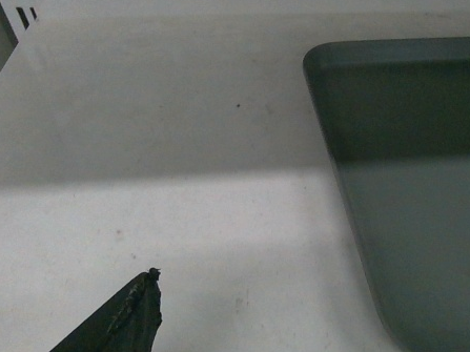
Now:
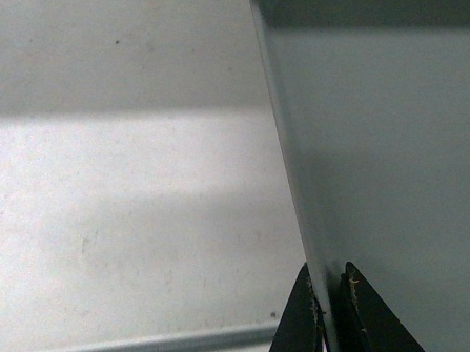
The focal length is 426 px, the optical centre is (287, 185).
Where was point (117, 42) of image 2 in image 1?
[238, 106]
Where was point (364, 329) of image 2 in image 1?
on the gripper
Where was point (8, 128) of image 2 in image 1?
[151, 189]
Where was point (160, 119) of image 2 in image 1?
[290, 178]
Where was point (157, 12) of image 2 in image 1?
[270, 77]
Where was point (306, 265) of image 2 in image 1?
on the gripper
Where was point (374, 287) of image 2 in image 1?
on the gripper
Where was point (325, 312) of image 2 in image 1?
on the gripper
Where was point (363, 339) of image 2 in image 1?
on the gripper
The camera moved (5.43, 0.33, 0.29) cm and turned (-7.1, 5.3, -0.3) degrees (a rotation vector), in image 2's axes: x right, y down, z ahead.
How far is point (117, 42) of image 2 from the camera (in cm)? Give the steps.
Same point in image 1: (238, 106)
Lens distortion: small
With the camera's turn undone = (238, 106) rotated by (7.1, -5.3, 0.3) degrees = (196, 48)
Disparity in x = 196 − 117 = 79 px
Pixels from centre = 196 − 287 = -91 px
Depth = (focal length × move right − pixels from centre × move ahead) ÷ disparity = (426 × 5.43 − (-91) × 0.29) ÷ 79 = (2313.18 − (-26.39)) ÷ 79 = 2339.57 ÷ 79 = 29.6 cm
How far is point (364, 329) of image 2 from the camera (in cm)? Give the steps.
Same point in image 1: it moves with the camera, so can't triangulate
Depth ≈ 7.6 cm
